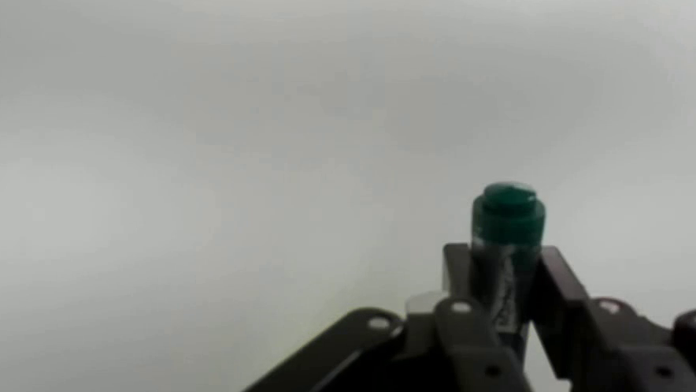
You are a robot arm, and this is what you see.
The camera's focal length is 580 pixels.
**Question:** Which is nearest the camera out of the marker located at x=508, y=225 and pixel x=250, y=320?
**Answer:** the marker located at x=508, y=225

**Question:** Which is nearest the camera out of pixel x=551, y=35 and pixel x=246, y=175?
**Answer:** pixel x=246, y=175

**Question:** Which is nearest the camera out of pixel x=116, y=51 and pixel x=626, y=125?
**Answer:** pixel x=116, y=51

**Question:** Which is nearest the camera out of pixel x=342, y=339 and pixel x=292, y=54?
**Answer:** pixel x=342, y=339

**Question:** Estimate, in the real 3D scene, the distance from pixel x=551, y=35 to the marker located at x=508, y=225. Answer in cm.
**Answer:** 32.4 centimeters

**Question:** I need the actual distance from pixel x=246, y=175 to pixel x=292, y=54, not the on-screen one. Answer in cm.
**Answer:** 7.7 centimeters

